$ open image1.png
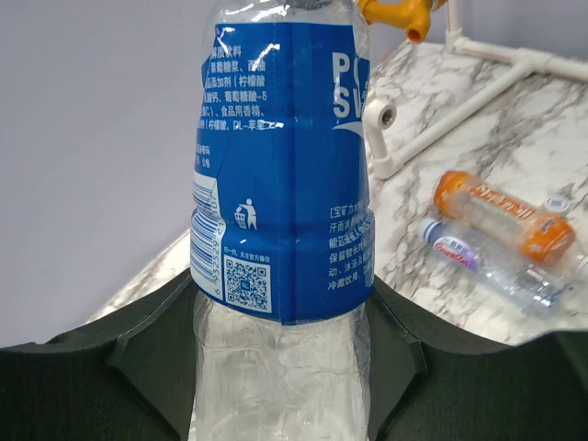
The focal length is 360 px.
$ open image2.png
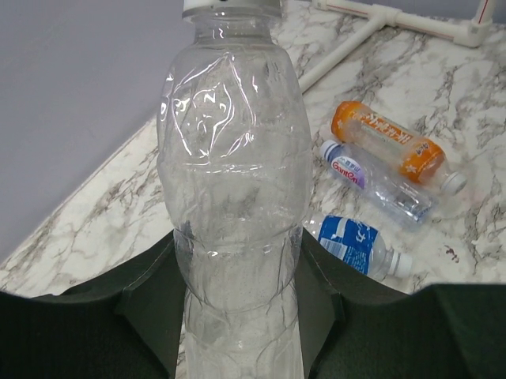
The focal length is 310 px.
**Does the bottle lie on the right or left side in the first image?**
right

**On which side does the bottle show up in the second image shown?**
right

